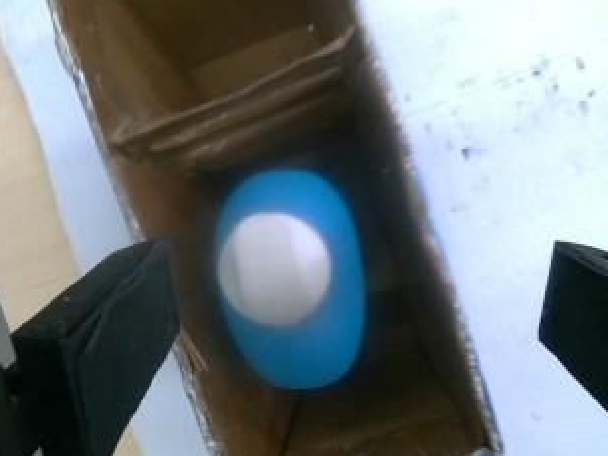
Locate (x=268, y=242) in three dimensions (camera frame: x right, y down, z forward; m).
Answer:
(-0.010, 0.004, 0.126)

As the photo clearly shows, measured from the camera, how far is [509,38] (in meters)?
0.31

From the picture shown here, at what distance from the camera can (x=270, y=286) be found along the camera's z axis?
0.13 metres

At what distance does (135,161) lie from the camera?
175 millimetres

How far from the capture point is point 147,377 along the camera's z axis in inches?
3.29

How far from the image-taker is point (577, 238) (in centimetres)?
30.2

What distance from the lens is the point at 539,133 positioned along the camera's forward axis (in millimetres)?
305

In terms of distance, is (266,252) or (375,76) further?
(375,76)

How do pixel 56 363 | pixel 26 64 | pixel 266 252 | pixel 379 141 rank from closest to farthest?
pixel 56 363 < pixel 266 252 < pixel 379 141 < pixel 26 64

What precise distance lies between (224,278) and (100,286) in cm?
5.6

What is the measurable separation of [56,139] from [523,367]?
0.40 meters

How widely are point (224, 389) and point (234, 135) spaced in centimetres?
11.6

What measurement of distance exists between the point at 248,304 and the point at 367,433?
4.36 inches

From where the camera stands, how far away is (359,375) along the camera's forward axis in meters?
0.28

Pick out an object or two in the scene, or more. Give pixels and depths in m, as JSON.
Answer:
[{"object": "blue bottle", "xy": [292, 278], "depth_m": 0.126}]

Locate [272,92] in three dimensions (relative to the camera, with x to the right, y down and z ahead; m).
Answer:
(-0.013, -0.054, 0.172)

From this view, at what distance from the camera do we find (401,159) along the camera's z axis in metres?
0.15

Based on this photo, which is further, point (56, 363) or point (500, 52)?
point (500, 52)
